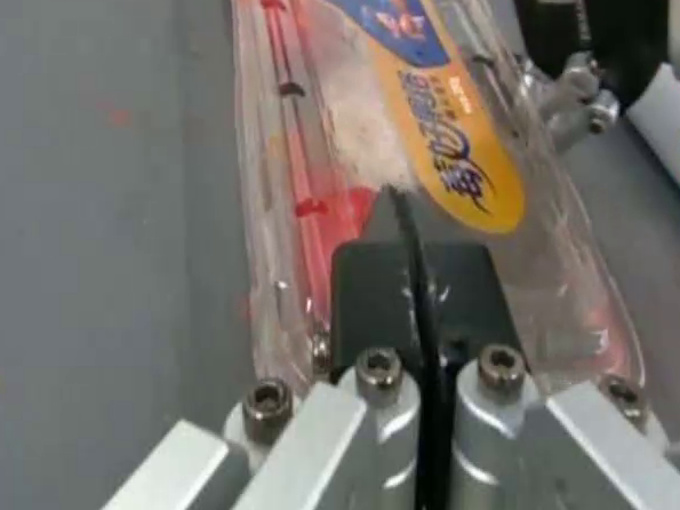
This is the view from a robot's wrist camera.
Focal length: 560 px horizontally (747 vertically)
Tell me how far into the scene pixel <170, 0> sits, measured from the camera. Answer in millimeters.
approx. 215 mm
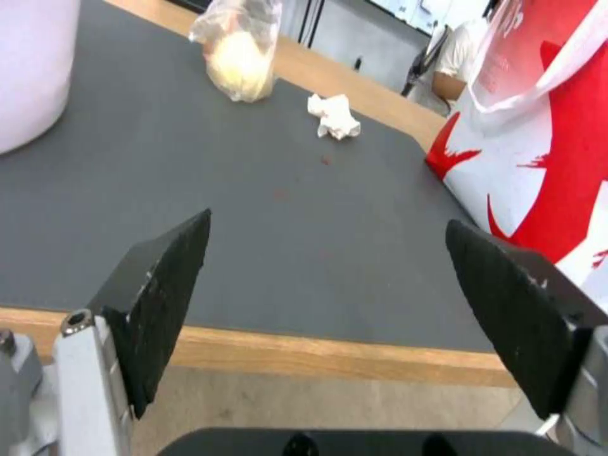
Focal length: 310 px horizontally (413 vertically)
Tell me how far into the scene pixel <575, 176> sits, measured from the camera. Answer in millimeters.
approx. 324 mm
